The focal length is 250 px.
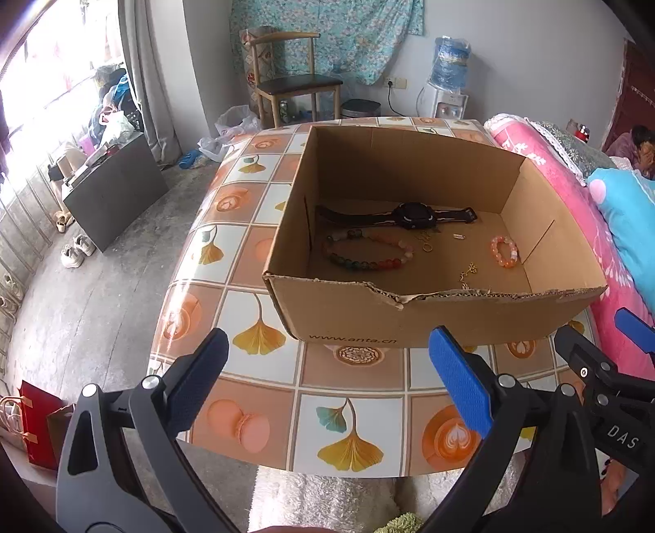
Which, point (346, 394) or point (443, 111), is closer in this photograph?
point (346, 394)

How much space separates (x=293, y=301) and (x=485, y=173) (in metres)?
0.299

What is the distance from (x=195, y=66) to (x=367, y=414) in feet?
5.522

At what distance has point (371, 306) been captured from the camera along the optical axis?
155 mm

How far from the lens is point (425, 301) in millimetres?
145

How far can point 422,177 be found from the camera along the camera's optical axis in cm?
29.5

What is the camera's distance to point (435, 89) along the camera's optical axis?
1330mm

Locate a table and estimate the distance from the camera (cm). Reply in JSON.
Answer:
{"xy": [229, 254], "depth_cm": 29.9}

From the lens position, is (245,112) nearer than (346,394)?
No

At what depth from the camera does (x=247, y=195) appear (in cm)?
36.9

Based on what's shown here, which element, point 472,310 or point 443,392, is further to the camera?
point 443,392

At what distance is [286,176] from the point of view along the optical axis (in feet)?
1.307

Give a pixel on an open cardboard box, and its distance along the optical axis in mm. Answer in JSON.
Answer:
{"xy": [409, 324], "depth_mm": 175}

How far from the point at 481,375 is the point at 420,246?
0.806ft

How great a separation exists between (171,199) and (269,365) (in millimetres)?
1300

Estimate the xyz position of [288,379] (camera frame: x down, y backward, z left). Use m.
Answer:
(0.106, -0.210, 0.037)

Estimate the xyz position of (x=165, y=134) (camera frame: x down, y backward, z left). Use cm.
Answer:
(-82.9, -122.8, 107.1)

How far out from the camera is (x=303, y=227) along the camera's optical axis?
9.29 inches

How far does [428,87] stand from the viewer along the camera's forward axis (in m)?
1.410
